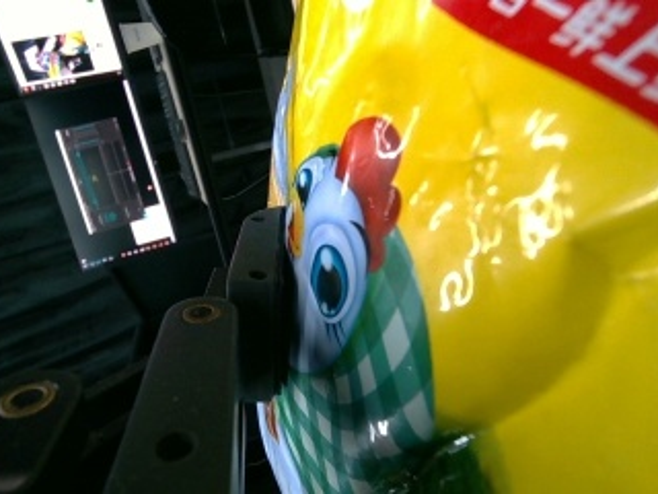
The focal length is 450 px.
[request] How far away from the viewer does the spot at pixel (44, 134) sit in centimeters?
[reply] approximately 159 cm
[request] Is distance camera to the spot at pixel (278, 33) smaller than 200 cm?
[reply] yes
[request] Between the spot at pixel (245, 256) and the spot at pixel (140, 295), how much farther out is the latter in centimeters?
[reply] approximately 176 cm
